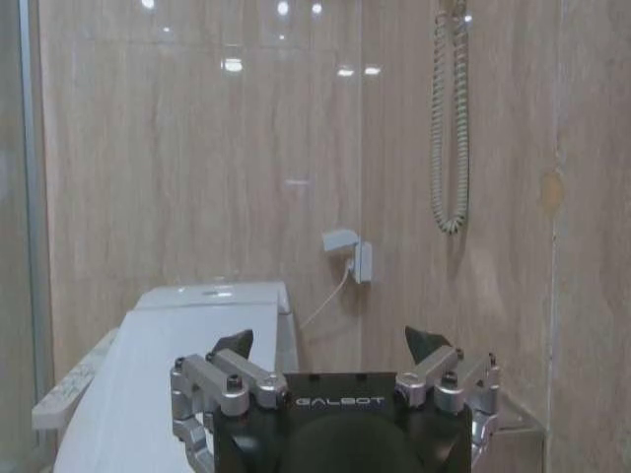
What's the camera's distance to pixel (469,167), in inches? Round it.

Approximately 19 inches.

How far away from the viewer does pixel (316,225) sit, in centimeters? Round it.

Depth: 112 centimeters.

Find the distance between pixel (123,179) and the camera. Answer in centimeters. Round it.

That's 107 centimeters.

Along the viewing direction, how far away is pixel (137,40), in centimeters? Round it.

That's 107 centimeters.

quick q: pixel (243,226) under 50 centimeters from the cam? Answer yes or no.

No

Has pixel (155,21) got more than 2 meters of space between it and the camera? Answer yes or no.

No

